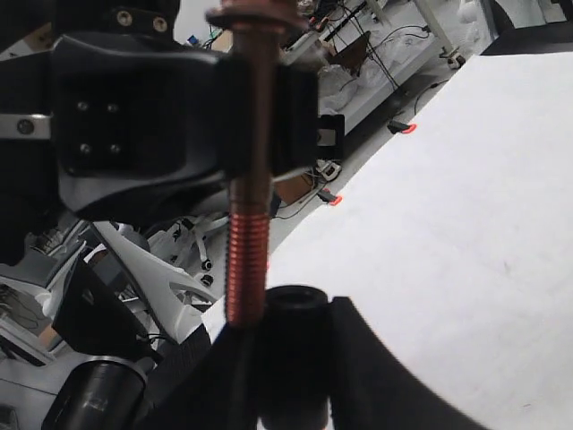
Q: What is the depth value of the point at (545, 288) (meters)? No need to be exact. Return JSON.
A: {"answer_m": 0.35}
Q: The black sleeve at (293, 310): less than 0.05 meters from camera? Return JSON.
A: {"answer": false}
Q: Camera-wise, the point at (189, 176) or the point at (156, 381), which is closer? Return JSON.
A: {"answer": "point at (189, 176)"}
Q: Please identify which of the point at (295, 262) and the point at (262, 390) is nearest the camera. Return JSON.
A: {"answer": "point at (262, 390)"}
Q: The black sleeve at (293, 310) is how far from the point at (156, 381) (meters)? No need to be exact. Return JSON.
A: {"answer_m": 0.59}
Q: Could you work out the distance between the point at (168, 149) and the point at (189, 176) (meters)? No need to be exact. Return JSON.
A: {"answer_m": 0.01}
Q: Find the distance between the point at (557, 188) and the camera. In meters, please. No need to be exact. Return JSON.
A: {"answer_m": 0.41}
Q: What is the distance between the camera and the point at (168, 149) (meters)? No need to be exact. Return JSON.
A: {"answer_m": 0.10}
